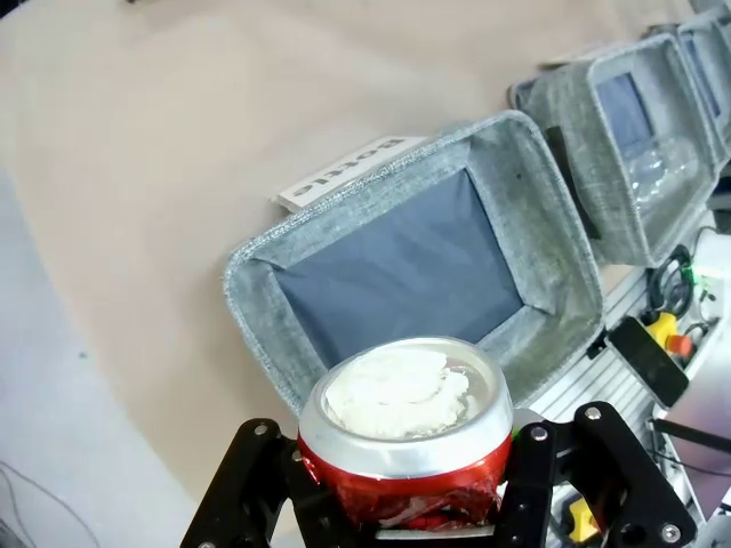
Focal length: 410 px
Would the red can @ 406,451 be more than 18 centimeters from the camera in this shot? No.
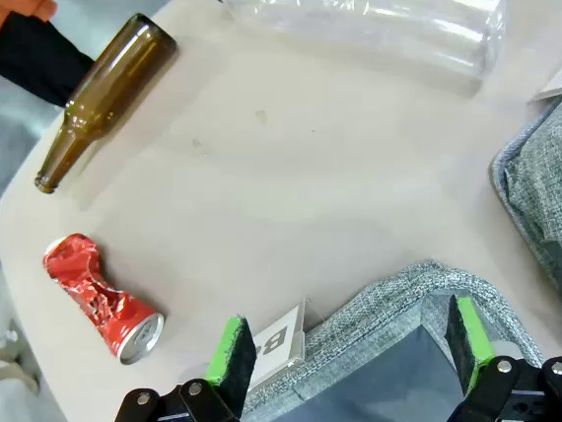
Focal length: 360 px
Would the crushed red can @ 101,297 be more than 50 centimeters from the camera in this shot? No.
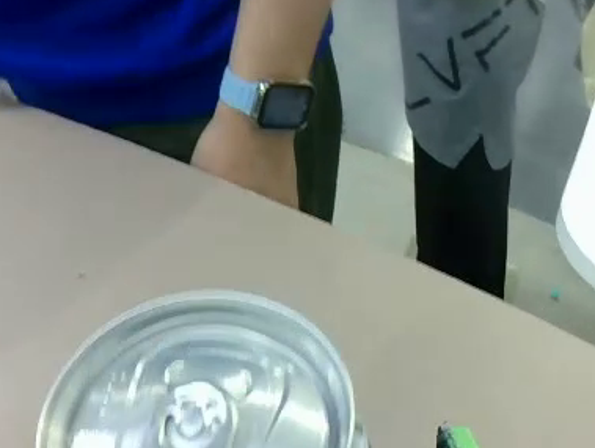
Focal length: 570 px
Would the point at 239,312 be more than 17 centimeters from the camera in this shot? No.
